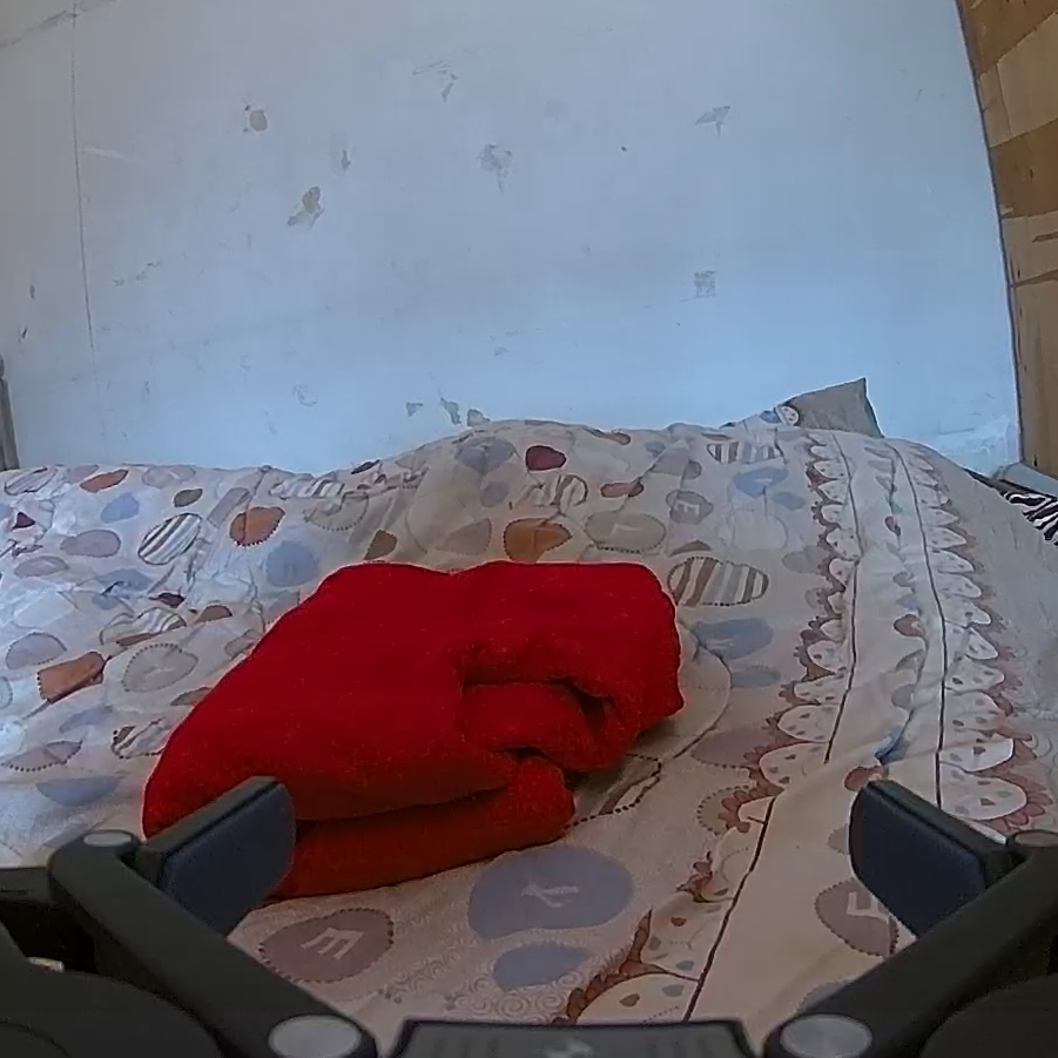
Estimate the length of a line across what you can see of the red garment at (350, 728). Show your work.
Real span: about 24.6 cm
Endpoints: (171, 736), (668, 715)
Apparent span = sqrt((668 - 171)^2 + (736 - 715)^2) = 497 px
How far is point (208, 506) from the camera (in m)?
0.888
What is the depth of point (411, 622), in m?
0.482
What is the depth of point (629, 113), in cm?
151.3
